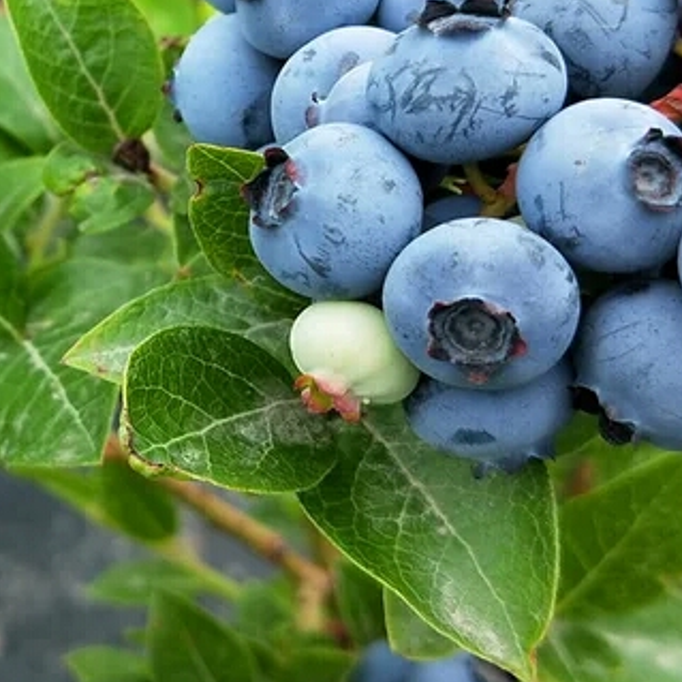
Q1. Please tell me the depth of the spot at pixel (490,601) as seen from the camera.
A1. 18.0 centimetres

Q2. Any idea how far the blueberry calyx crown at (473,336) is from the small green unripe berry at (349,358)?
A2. 1.4 centimetres

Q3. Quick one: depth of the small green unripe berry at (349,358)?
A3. 17.1 centimetres

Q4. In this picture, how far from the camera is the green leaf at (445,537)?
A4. 18.2 centimetres

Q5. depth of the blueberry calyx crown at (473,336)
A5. 16.3 centimetres

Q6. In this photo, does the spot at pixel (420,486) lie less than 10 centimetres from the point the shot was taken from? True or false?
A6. false

